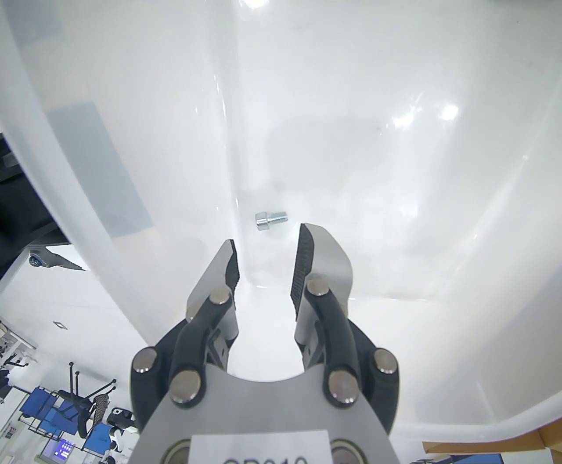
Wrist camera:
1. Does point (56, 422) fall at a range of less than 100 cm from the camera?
No
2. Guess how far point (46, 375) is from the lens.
246.9 cm
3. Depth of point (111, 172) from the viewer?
15.5 cm
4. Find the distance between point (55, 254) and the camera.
60.5 cm
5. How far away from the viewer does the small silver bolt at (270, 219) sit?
16.0 cm
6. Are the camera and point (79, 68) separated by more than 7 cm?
Yes
